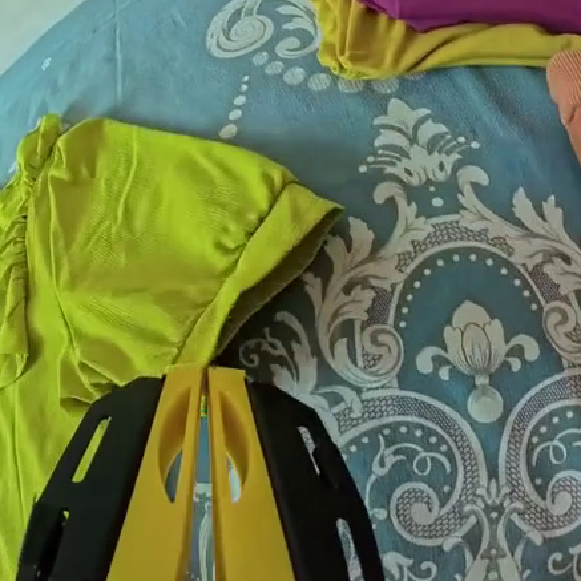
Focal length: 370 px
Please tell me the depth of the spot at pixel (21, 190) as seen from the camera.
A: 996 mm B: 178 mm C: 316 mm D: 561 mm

C

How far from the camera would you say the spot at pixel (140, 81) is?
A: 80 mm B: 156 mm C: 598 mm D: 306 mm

D

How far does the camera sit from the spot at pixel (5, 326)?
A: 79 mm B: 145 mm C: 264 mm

C

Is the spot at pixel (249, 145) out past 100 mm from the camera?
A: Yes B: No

A

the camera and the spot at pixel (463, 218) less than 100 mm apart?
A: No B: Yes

A

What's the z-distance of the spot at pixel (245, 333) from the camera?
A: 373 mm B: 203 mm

B

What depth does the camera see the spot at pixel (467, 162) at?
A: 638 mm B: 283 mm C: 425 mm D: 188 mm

D

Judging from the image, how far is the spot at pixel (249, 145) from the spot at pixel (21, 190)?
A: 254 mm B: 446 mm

A

